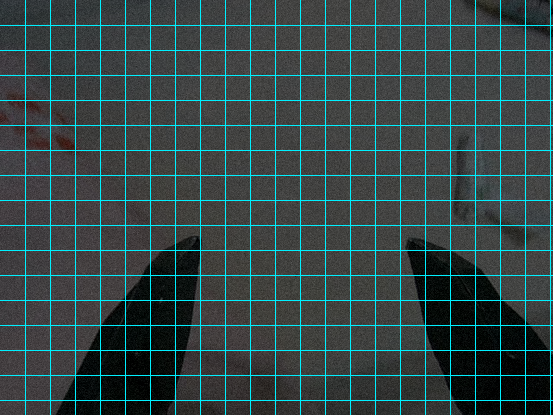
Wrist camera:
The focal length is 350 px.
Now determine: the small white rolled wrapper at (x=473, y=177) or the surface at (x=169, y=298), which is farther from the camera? the small white rolled wrapper at (x=473, y=177)
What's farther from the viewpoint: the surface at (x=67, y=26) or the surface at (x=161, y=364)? the surface at (x=67, y=26)
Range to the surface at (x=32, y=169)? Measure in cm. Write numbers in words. twenty-nine centimetres
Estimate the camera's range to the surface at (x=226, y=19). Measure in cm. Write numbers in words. seventy-nine centimetres
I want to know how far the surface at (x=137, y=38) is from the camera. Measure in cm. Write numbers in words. seventy-eight centimetres
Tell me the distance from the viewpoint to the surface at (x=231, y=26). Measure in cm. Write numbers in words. seventy-seven centimetres
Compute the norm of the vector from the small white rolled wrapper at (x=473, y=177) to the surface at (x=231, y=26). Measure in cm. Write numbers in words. fifty-nine centimetres
